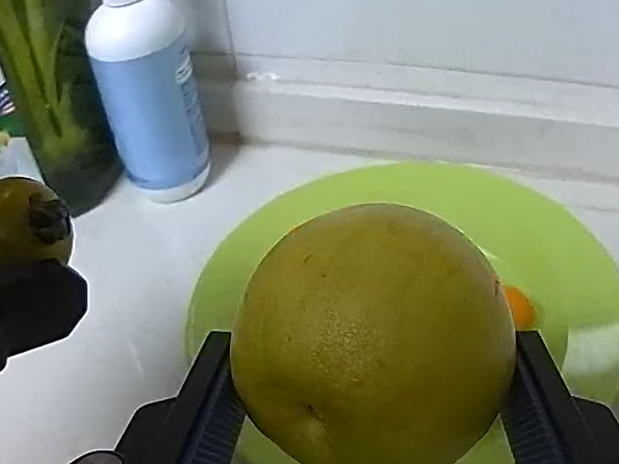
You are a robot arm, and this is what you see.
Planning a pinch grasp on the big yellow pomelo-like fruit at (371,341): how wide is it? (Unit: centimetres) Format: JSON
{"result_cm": 4.7}
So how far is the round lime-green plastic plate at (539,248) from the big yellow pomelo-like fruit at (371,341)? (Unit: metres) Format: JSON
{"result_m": 0.267}
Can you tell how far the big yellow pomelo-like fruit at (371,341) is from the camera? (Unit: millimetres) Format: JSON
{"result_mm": 93}
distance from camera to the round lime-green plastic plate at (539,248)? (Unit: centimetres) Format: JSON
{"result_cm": 34.3}
